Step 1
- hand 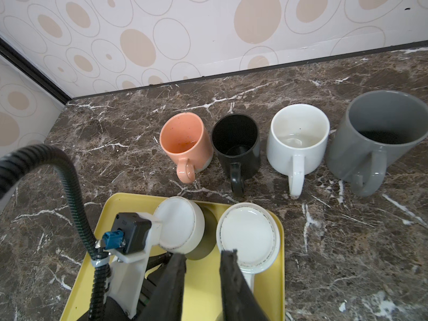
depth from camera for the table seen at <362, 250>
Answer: 27.3 centimeters
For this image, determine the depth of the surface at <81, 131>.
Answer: 56.6 centimeters
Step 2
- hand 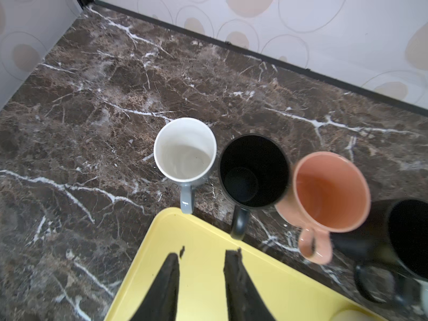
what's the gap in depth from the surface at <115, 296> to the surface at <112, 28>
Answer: 15.1 centimeters
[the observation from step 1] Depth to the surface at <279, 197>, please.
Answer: 33.2 centimeters
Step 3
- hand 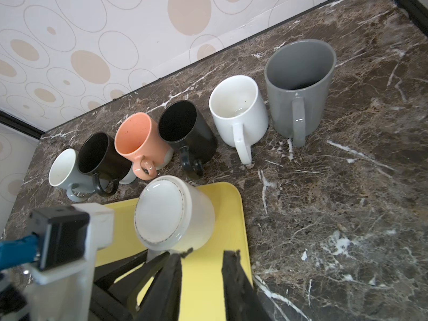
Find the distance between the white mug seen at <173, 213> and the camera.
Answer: 20.0 centimeters
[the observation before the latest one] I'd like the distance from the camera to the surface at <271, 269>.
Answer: 28.1 centimeters
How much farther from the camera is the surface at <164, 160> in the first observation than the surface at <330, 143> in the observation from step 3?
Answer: 13.5 centimeters
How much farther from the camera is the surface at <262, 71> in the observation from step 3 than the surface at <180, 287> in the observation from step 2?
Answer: 13.1 centimeters
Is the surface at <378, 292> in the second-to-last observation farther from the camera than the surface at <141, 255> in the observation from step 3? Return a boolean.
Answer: True
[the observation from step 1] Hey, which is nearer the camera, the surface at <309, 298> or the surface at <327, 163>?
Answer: The surface at <309, 298>
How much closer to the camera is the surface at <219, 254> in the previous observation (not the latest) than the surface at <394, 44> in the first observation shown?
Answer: 14.7 centimeters
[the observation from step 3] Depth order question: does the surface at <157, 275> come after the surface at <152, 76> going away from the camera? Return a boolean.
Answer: False
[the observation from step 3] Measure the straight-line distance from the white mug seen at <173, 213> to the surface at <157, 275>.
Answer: 7.2 centimeters
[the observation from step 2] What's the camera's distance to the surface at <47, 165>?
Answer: 31.6 centimeters
